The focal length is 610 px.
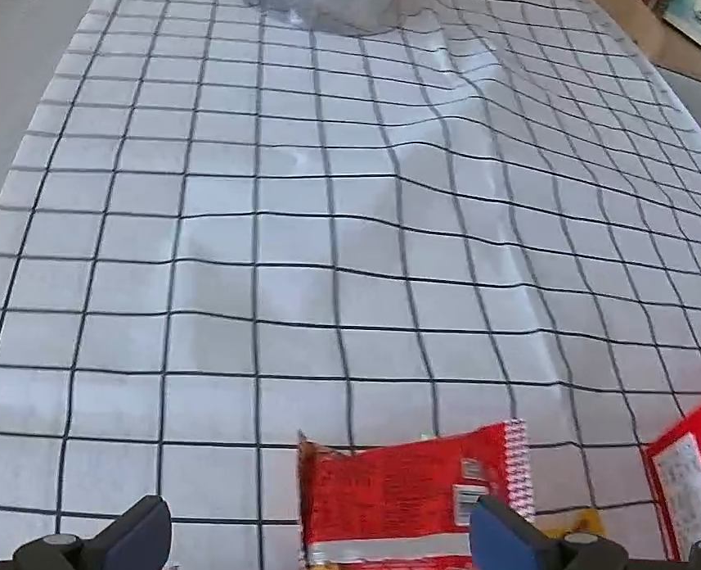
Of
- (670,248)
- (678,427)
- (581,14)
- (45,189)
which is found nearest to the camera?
(678,427)

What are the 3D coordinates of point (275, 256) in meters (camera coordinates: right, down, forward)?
(-0.045, -0.017, 0.366)

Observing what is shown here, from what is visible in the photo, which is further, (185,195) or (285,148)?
(285,148)

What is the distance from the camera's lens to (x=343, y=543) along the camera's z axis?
0.783ft

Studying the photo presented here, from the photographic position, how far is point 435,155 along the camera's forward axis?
1.481 ft

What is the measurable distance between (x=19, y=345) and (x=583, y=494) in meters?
0.322

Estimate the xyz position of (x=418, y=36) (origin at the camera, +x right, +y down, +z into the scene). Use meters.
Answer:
(0.072, -0.260, 0.600)

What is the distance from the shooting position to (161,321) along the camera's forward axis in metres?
0.321

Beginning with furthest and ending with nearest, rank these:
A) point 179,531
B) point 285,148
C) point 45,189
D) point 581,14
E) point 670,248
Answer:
point 581,14, point 670,248, point 285,148, point 45,189, point 179,531

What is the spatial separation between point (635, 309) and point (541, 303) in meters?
0.092

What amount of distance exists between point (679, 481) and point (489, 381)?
13.2 centimetres

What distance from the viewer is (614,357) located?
0.387 metres

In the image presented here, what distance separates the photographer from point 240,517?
26.7 cm

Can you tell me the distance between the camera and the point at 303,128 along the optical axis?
0.455m

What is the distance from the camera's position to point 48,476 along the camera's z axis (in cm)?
25.5

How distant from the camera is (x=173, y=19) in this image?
1.727 feet

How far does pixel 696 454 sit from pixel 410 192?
0.252 metres

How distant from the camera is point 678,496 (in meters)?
0.310

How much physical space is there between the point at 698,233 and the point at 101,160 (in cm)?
51.1

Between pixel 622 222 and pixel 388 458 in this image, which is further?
pixel 622 222

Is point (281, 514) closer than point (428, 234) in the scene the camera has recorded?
Yes

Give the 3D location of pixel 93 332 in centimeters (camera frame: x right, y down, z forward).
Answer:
(-13.7, 2.3, 30.8)

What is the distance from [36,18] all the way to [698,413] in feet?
2.051
